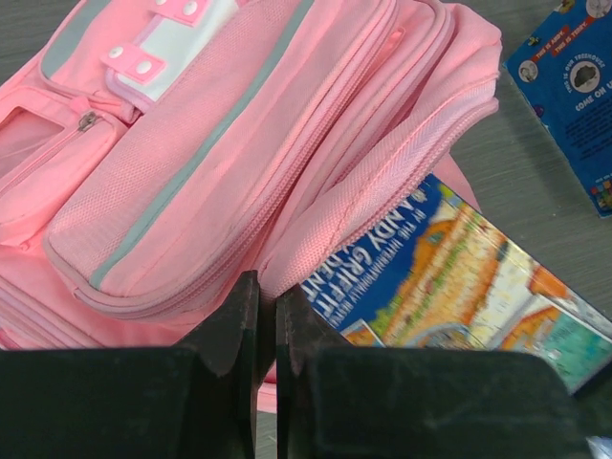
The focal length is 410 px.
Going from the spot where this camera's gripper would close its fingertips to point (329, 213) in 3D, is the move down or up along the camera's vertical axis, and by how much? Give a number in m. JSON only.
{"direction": "up", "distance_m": 0.023}

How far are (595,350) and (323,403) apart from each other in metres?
0.20

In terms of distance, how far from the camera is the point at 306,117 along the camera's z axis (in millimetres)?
155

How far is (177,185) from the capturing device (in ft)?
0.54

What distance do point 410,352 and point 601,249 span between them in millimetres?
497

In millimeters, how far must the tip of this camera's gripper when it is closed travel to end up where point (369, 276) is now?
80

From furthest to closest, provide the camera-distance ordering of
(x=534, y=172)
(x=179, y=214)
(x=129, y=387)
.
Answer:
1. (x=534, y=172)
2. (x=179, y=214)
3. (x=129, y=387)

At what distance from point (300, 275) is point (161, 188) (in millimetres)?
82

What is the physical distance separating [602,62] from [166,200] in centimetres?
41.4

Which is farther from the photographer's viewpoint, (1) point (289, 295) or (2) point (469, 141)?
(2) point (469, 141)

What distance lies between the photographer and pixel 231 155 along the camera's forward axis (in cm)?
16.3

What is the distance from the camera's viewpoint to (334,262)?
0.705 ft

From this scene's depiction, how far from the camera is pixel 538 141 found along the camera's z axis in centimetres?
46.2

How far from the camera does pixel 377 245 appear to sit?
0.21 metres

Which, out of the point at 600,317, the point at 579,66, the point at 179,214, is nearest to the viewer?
the point at 179,214

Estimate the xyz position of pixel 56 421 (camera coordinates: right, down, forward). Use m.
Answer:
(-0.019, 0.014, 0.029)

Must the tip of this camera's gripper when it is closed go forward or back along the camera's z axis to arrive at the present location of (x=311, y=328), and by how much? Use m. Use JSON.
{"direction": "back", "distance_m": 0.057}

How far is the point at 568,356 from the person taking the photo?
19.6 cm

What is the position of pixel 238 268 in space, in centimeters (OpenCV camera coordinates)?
(-2.5, 1.4, 15.0)

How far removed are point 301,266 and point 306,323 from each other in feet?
0.09

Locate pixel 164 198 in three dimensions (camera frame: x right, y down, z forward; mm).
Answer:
(-58, -13, 165)

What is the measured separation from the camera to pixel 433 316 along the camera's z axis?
20.7 cm

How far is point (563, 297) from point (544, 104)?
13.27 inches

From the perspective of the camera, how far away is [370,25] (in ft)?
0.51

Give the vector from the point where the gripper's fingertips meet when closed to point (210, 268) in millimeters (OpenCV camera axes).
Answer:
(-19, -5, -3)

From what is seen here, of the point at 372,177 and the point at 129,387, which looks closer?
the point at 129,387

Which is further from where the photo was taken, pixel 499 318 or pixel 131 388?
pixel 499 318
